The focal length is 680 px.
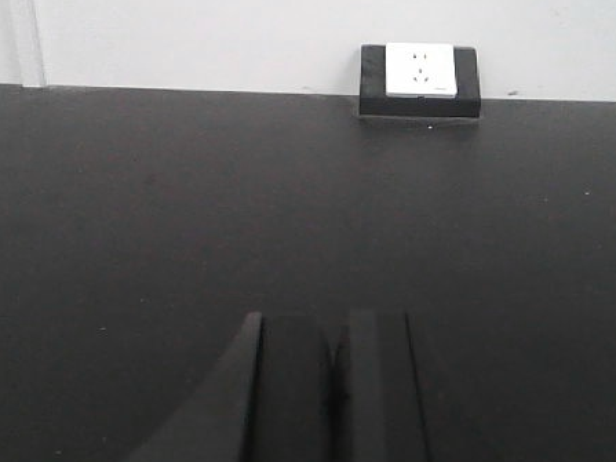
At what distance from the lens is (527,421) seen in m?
0.355

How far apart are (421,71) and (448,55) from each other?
0.147ft

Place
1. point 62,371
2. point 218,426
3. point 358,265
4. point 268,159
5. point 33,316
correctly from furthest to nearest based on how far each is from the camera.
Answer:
point 268,159
point 358,265
point 33,316
point 62,371
point 218,426

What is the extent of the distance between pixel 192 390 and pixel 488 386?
161 millimetres

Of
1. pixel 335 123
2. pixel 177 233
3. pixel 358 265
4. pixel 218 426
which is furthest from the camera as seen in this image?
pixel 335 123

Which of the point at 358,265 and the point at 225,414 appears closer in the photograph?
the point at 225,414

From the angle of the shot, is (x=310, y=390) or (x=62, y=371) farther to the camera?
(x=62, y=371)

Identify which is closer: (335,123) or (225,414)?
(225,414)

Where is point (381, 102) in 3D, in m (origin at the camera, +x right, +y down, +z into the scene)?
(0.087, -0.152, 0.796)

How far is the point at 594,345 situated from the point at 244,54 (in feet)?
1.982

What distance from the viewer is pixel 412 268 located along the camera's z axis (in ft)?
1.611

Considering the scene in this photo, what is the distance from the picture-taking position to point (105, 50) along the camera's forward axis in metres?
0.879

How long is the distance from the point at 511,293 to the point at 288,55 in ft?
1.686

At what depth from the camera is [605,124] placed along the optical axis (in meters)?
0.783

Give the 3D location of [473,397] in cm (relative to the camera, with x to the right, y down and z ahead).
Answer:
(8.9, 9.0, 37.1)

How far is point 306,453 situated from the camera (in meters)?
0.087

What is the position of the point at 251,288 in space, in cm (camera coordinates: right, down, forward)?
(-3.8, 3.9, 46.5)

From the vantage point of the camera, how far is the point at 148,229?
54.2 centimetres

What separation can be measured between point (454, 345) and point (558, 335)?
0.220 ft

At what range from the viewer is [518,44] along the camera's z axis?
0.840 m

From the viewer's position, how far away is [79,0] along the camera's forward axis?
0.848m

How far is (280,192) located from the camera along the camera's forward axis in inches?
23.93

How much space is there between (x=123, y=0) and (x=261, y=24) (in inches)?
6.79
